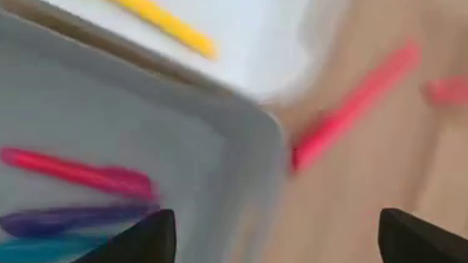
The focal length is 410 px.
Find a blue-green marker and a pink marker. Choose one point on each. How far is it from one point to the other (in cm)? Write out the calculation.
Blue-green marker: pixel (39, 250), depth ≈ 23.5 cm
Pink marker: pixel (77, 171), depth ≈ 23.9 cm
Difference across the image ≈ 5.0 cm
Depth difference = 23.9 − 23.5 = 0.4 cm
Total distance = √(difference across the image² + depth difference²) = √(5.0² + 0.4²) = 5.0 cm
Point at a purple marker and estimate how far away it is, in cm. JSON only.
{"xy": [71, 220], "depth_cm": 23.8}
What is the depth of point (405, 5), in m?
0.298
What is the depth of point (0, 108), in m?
0.229
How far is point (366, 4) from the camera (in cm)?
29.0
